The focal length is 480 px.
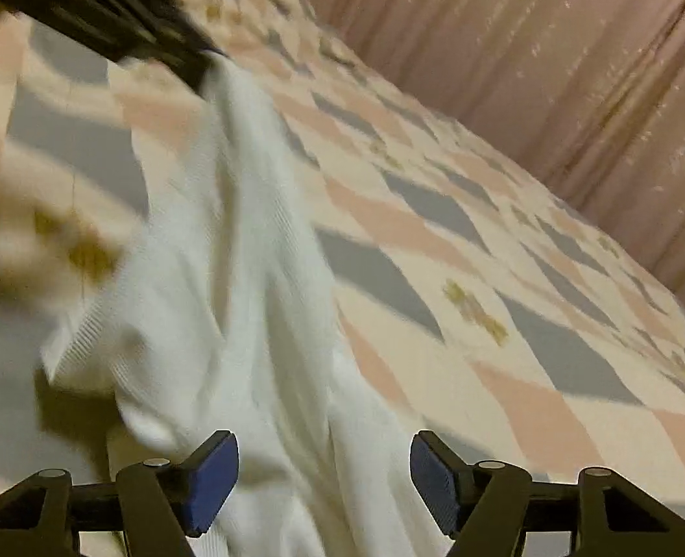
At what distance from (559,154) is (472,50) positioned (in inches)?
20.37

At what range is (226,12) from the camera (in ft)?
2.635

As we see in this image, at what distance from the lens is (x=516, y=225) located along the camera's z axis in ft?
2.788

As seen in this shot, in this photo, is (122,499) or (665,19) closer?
(122,499)

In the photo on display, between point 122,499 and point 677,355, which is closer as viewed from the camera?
point 122,499

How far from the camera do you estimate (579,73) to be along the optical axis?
155.9 cm

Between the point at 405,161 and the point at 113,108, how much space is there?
475 mm

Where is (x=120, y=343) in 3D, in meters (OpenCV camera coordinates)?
(-0.075, 0.021, 0.150)

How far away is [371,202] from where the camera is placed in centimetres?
57.4

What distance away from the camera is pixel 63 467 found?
0.573ft

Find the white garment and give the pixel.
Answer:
(227, 254)

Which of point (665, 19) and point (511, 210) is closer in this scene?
point (511, 210)

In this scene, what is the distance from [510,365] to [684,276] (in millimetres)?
1669

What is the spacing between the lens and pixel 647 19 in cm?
134.4

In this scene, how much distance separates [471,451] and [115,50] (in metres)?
0.302

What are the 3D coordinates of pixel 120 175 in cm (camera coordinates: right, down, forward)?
(-17.3, -8.5, 35.0)

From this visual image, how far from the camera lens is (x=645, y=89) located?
4.711ft

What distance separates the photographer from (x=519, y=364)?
0.446 metres

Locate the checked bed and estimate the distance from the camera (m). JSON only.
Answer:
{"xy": [455, 230], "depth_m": 0.625}
